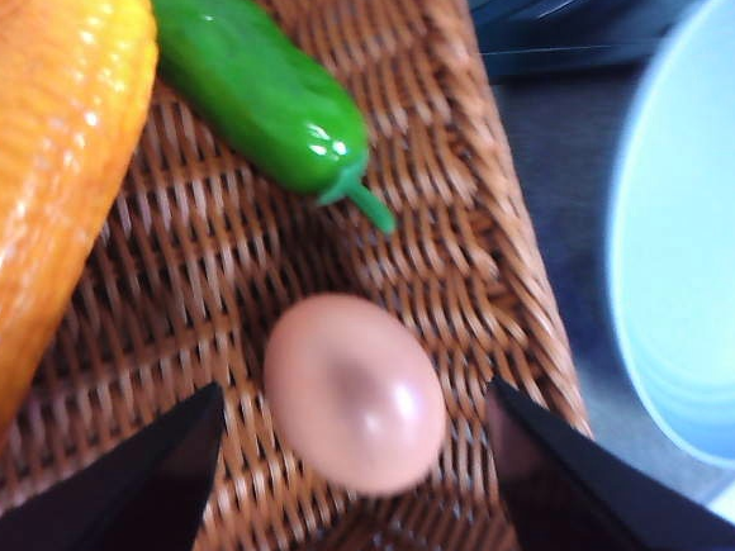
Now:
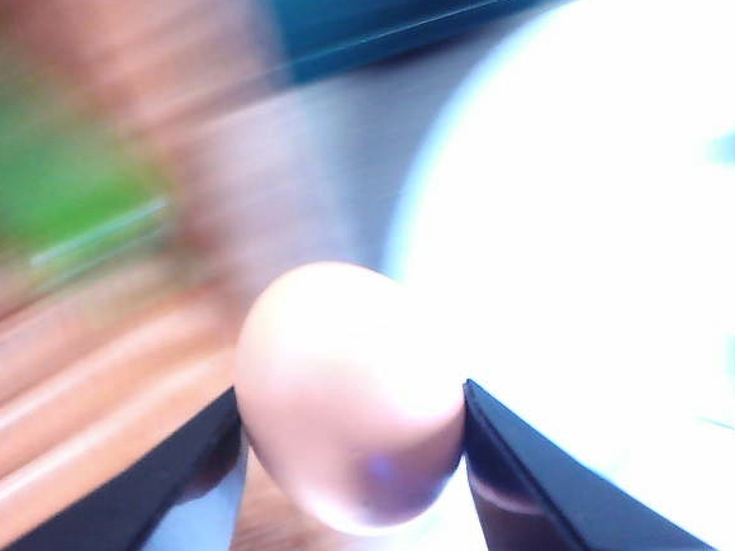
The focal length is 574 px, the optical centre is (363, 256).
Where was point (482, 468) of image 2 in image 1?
on the gripper
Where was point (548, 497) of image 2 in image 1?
on the gripper
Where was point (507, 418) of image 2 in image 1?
on the gripper
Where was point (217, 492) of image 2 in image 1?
on the gripper
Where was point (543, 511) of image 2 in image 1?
on the gripper
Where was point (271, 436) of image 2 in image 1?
moved
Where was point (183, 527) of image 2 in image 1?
on the gripper
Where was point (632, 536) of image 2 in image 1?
on the gripper
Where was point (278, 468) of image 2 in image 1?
moved
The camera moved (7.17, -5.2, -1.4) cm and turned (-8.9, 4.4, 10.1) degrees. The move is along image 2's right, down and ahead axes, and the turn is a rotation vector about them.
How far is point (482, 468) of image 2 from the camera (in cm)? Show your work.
Same point in image 1: it moves with the camera, so can't triangulate
Depth ≈ 10.5 cm
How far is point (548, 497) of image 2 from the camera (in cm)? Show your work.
Same point in image 1: it moves with the camera, so can't triangulate
Depth ≈ 8.0 cm
